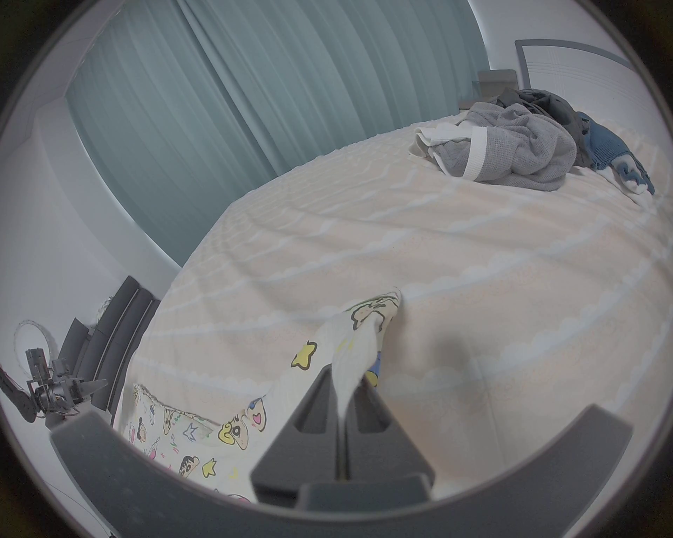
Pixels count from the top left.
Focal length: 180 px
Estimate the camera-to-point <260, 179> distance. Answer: 1.13 m.
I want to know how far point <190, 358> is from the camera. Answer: 0.21 m.
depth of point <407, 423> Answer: 0.09 m.
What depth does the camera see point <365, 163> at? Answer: 0.44 m.
